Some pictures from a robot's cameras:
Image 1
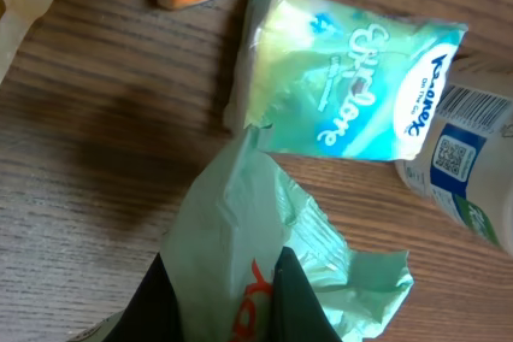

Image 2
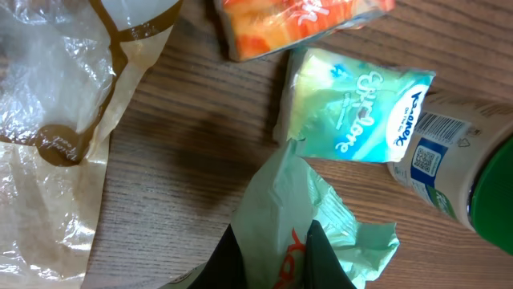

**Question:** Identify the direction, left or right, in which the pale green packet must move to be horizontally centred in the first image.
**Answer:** left

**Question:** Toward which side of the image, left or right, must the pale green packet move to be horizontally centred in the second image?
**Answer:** left

